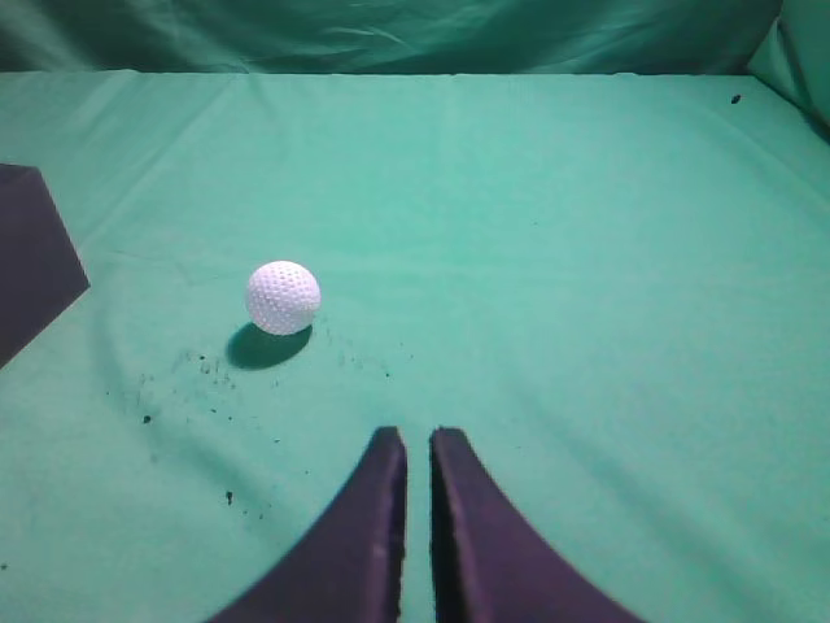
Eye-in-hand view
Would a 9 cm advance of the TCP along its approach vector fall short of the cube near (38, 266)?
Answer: Yes
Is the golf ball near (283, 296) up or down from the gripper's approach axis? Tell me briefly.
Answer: The gripper should go down.
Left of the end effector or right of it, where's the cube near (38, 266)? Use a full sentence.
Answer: Relative to the gripper, the cube near (38, 266) is on the left.
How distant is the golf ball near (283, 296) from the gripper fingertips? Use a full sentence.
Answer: Right now, the golf ball near (283, 296) is 0.215 m from the gripper tips.
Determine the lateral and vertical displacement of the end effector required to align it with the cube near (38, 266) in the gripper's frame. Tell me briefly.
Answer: Move the gripper 0.200 m left and 0.061 m down.
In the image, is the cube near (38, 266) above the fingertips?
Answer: Yes.
